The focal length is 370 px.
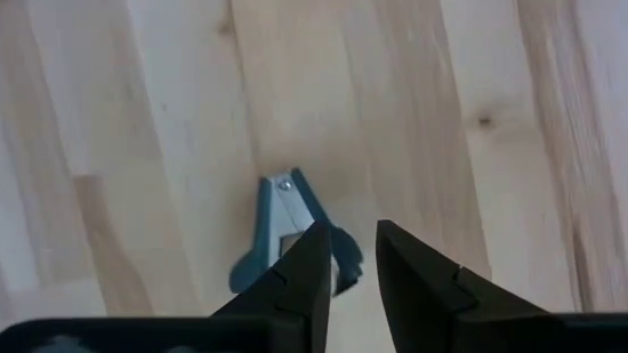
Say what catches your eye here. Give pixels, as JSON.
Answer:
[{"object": "silvery staple remover", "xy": [294, 231]}]

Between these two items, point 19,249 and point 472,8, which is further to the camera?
point 19,249

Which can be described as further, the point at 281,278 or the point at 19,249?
the point at 19,249

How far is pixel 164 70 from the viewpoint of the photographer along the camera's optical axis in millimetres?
165

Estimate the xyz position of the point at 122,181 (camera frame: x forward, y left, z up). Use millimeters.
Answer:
(170, 86, -2)

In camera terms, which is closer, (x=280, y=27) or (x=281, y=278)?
(x=281, y=278)

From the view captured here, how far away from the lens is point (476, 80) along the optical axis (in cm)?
15.7

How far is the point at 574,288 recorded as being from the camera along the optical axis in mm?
161

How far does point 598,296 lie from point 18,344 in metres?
0.20

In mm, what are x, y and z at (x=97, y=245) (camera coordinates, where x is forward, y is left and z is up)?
(173, 100, -32)

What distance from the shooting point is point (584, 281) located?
6.31 inches

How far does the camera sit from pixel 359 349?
0.557ft

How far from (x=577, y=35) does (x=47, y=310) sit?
26.8 centimetres

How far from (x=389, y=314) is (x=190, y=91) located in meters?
0.13

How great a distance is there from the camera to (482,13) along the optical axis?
155 mm

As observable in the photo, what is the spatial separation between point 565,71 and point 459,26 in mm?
49

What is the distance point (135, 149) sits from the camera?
0.17 metres

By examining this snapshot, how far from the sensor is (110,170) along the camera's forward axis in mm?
170
